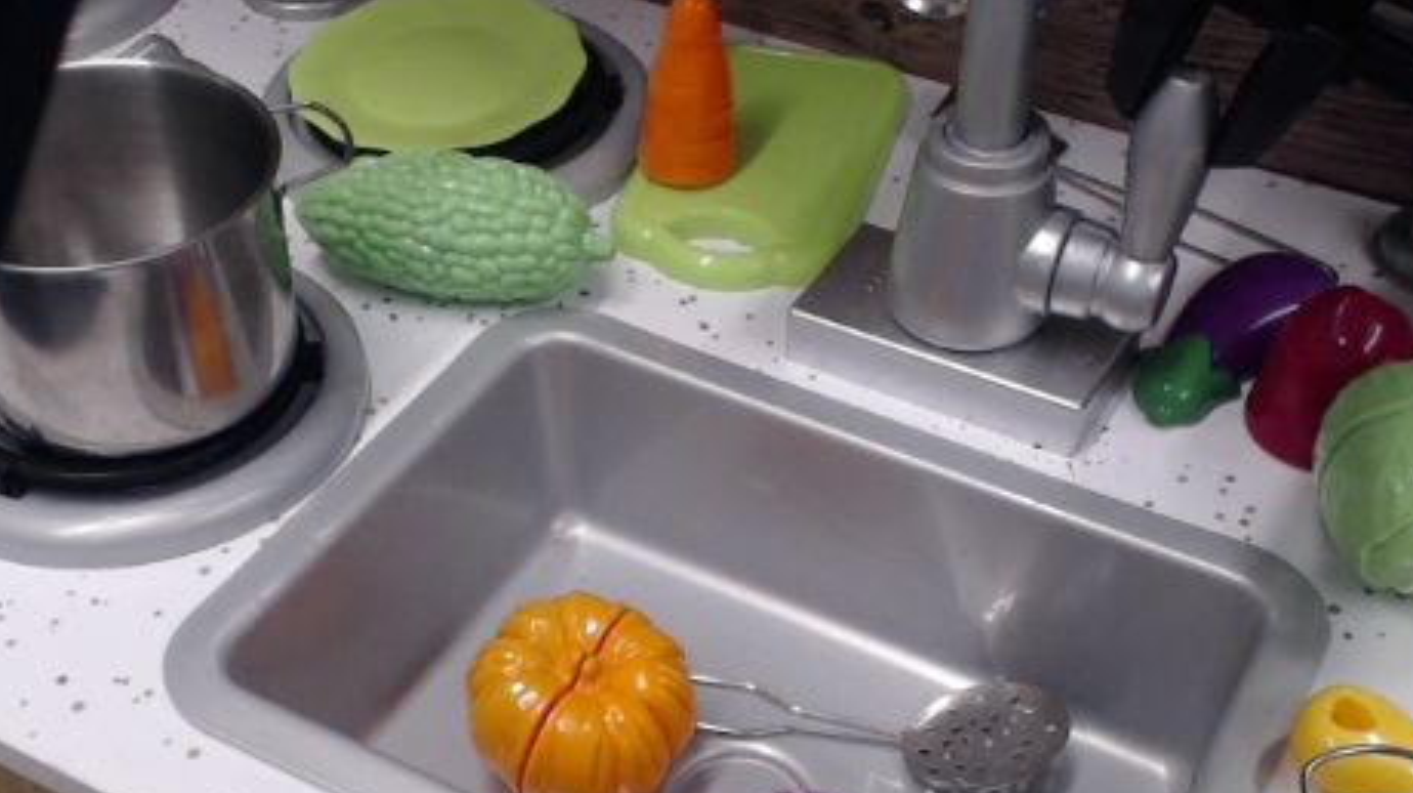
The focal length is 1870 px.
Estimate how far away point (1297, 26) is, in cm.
43.4
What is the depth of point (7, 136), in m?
0.16
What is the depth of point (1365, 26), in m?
0.43
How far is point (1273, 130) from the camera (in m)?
0.45
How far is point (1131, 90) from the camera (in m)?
0.47
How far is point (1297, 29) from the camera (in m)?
0.43
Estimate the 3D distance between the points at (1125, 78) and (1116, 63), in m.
0.004
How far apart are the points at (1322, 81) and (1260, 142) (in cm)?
2.5
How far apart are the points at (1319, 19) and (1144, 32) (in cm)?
4.2
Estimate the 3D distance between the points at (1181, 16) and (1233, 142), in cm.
3.5
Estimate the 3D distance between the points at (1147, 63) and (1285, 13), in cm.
3.5
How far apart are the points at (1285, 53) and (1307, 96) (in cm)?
1.2
